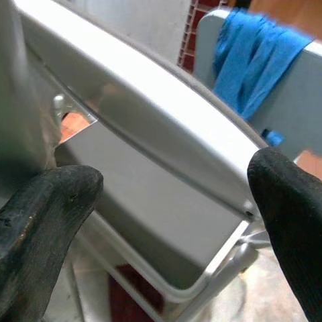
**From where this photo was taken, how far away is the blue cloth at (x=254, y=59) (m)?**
0.433 m

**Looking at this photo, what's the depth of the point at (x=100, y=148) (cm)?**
51.5 cm

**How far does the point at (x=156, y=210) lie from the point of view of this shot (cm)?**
44.7 cm

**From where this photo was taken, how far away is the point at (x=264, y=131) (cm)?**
51.6 cm

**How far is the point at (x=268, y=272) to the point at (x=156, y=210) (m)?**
0.572 m

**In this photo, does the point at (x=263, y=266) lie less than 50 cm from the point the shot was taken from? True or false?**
False

